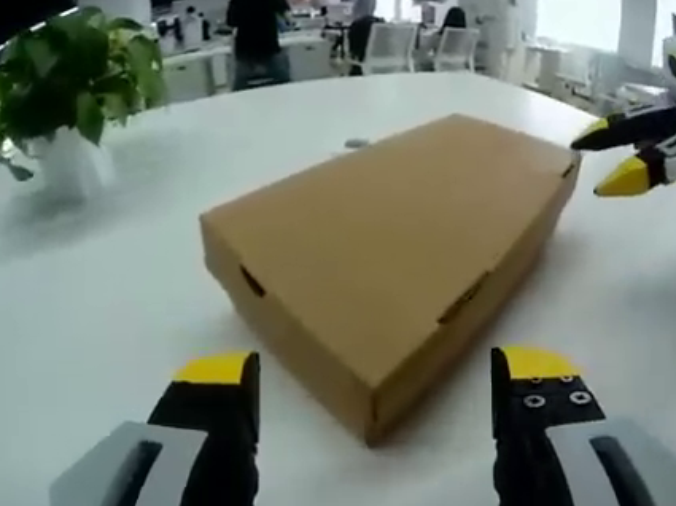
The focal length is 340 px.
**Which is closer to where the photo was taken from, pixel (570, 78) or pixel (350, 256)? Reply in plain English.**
In the depth comparison of pixel (570, 78) and pixel (350, 256), the closer one is pixel (350, 256).

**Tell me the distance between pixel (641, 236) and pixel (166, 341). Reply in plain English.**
Pixel (641, 236) and pixel (166, 341) sit about 50.2 centimetres from each other.

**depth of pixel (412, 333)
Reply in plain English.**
The distance between the camera and pixel (412, 333) comes out to 12.9 centimetres.

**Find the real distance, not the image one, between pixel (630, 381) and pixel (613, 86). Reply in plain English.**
From pixel (630, 381) to pixel (613, 86) it is 471.6 centimetres.

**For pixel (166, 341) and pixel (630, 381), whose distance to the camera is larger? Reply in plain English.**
As for pixel (166, 341) and pixel (630, 381), the farther away is pixel (166, 341).

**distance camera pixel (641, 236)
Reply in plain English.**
Relative to the camera, pixel (641, 236) sits at a depth of 27.9 centimetres.

